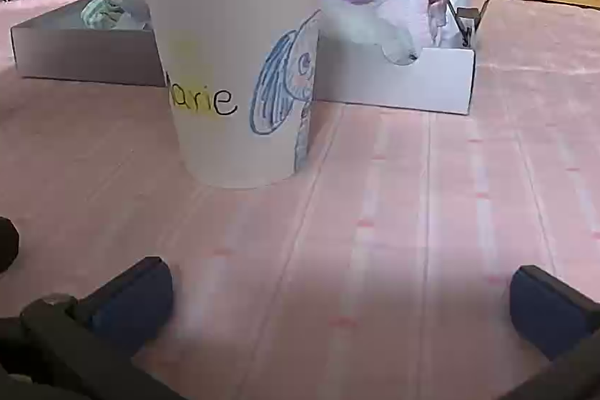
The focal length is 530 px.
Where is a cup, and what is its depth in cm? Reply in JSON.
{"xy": [234, 7], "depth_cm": 16.9}
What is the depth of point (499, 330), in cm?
14.0
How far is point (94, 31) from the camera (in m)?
0.287
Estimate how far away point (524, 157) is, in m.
0.230
